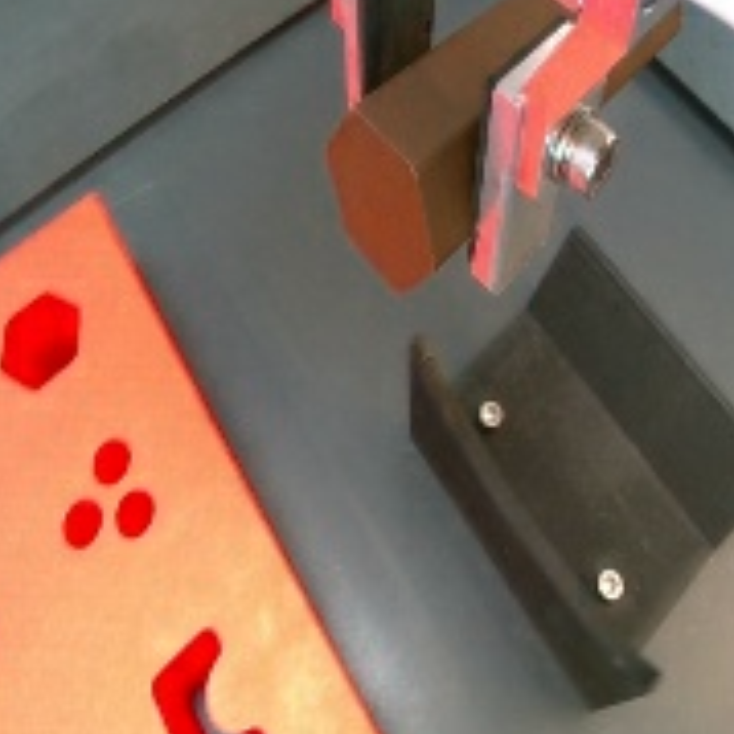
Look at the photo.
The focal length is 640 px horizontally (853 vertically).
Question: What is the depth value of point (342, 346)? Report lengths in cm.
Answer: The depth is 32.8 centimeters.

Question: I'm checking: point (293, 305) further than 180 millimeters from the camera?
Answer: Yes.

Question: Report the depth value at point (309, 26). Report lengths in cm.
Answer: I'd say 40.0 centimeters.

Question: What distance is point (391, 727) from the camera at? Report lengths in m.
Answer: That's 0.272 meters.

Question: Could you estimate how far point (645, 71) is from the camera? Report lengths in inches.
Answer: Depth: 14.7 inches.

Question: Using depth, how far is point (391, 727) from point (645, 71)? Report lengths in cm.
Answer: Just about 31.1 centimeters.

